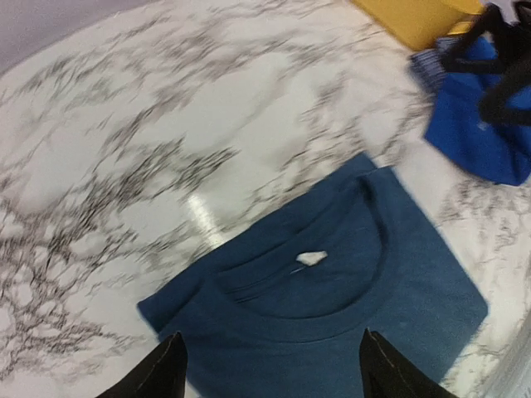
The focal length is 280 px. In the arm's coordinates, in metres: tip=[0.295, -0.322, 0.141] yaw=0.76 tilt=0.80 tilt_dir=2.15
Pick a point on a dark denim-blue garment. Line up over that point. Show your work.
Dark denim-blue garment: pixel (271, 325)
Going straight down, the gripper lands at: (247, 326)
Gap right in the picture ~ 0.018 m
Gap up in the picture ~ 0.000 m
Picture right, in the arm's axes = (cos(yaw), sin(yaw)) = (cos(0.76), sin(0.76)) = (0.725, 0.689)
Picture up, in the arm's axes = (-sin(yaw), cos(yaw)) = (-0.689, 0.725)
Move = gap right * picture right + gap up * picture up = 0.018 * (0.725, 0.689) + 0.000 * (-0.689, 0.725) = (0.013, 0.012) m
Goal = tip + move = (0.295, -0.322) + (0.013, 0.012) = (0.308, -0.310) m
Distance to move = sqrt(0.013**2 + 0.012**2) = 0.018 m
Lined up already (within 0.02 m)? 0.018 < 0.02, so yes
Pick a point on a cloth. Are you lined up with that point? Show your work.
Cloth: pixel (493, 152)
Going straight down, the gripper lands at: (247, 326)
Gap right in the picture ~ 0.317 m
Gap up in the picture ~ 0.178 m
Picture right, in the arm's axes = (cos(yaw), sin(yaw)) = (cos(0.76), sin(0.76)) = (0.725, 0.689)
Picture up, in the arm's axes = (-sin(yaw), cos(yaw)) = (-0.689, 0.725)
Move = gap right * picture right + gap up * picture up = 0.317 * (0.725, 0.689) + 0.178 * (-0.689, 0.725) = (0.107, 0.347) m
Goal = tip + move = (0.295, -0.322) + (0.107, 0.347) = (0.402, 0.025) m
Distance to move = sqrt(0.107**2 + 0.347**2) = 0.363 m
Lined up (within 0.02 m)? 0.363 >= 0.02, so no
